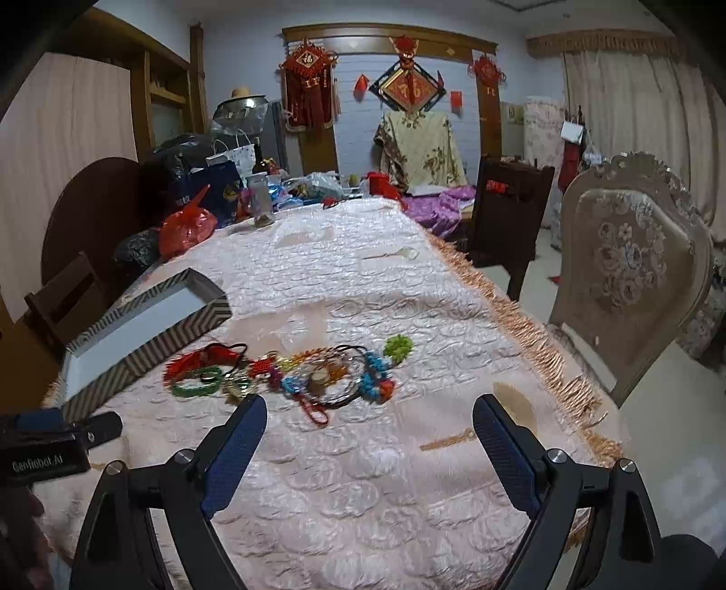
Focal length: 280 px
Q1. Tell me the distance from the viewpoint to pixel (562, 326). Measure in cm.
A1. Estimated at 72.8 centimetres.

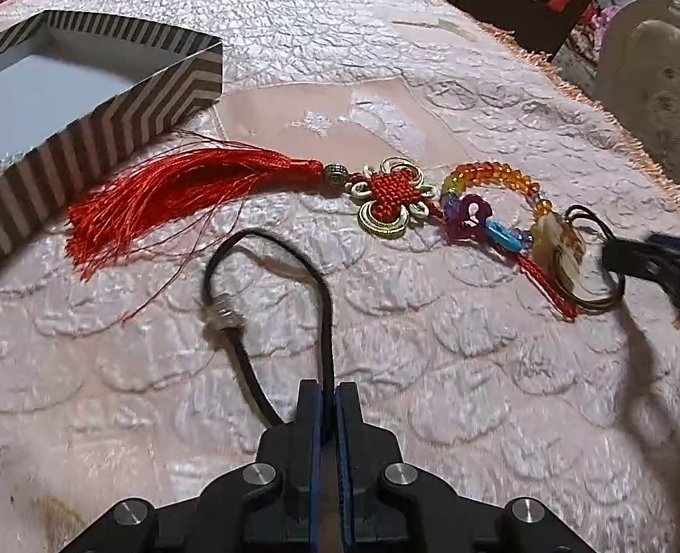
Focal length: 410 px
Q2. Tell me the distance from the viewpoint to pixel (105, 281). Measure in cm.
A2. Estimated at 13.7 centimetres.

